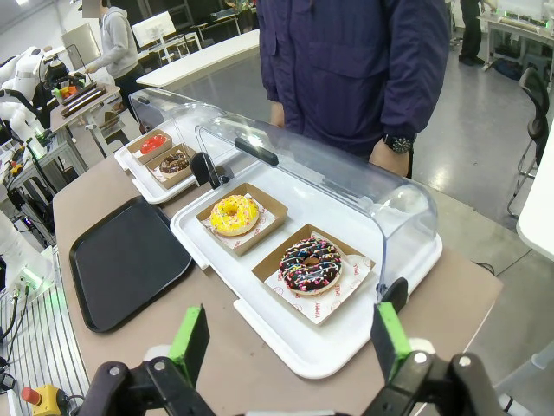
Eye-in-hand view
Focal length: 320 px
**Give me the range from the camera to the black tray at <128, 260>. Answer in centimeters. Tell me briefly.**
61.9 centimetres.

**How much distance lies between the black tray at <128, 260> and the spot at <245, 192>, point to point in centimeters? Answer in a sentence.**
It comes to 28.7 centimetres.

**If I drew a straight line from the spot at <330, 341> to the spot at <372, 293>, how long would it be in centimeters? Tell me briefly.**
Approximately 9.1 centimetres.

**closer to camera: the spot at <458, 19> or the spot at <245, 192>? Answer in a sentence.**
The spot at <245, 192> is closer.

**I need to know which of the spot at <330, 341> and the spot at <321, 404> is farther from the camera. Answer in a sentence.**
The farther one is the spot at <330, 341>.

